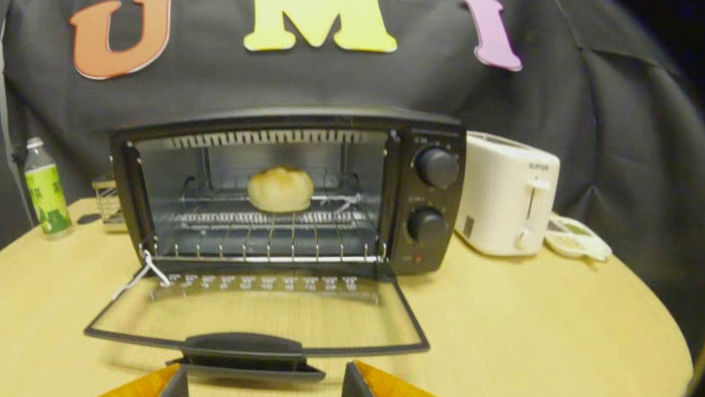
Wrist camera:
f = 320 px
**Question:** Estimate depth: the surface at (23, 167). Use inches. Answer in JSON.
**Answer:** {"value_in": 20.4}

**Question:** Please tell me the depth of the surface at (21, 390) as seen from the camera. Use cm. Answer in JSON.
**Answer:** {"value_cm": 9.7}

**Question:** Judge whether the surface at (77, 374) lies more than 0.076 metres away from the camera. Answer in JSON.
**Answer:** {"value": true}

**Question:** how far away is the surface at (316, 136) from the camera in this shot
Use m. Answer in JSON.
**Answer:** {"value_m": 0.269}

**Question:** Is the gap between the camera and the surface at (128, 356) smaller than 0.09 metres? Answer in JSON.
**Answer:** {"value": false}

